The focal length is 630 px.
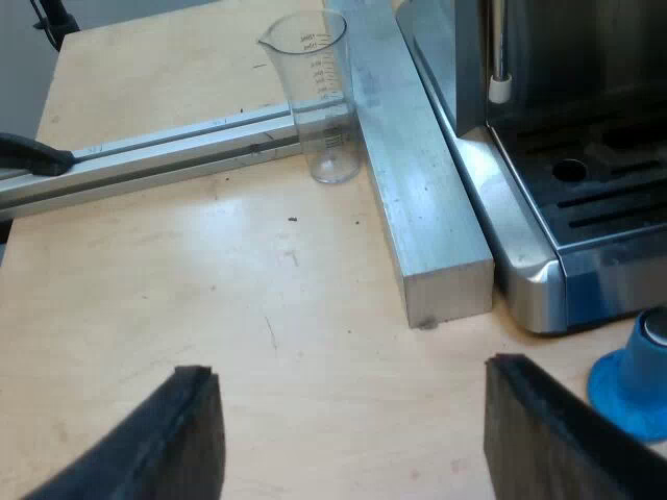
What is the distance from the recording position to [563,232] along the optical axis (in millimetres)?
338

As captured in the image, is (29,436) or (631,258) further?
(29,436)

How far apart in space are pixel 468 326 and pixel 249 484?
0.153 metres

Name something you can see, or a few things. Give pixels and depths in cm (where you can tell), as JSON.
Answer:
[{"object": "clear measuring glass", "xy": [317, 94]}, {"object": "blue tamper", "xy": [634, 377], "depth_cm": 29.8}, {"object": "espresso machine", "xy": [543, 208], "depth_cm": 35.1}, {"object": "steam wand", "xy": [498, 57], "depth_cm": 36.2}, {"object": "thick aluminium bar", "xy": [423, 177], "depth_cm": 39.1}, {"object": "thinner rail", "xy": [156, 152], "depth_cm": 48.8}]

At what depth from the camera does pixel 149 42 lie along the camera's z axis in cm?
65.3

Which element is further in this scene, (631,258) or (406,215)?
(406,215)

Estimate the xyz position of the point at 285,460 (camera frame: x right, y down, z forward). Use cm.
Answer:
(-3.1, 10.5, 34.2)

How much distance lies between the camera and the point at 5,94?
0.926 meters

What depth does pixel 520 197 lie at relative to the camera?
0.361 metres

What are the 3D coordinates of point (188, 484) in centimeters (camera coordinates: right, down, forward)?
(-2.3, 3.2, 9.4)

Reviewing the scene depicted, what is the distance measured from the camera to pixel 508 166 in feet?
1.242

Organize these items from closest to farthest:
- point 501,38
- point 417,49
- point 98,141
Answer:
point 501,38, point 417,49, point 98,141

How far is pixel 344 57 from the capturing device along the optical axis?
40.4 centimetres

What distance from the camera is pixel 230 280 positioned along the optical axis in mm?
430

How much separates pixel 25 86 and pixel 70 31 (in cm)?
13.1

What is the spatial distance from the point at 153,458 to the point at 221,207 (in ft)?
1.344

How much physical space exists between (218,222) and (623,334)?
0.283 m

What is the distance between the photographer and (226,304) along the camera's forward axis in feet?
1.370
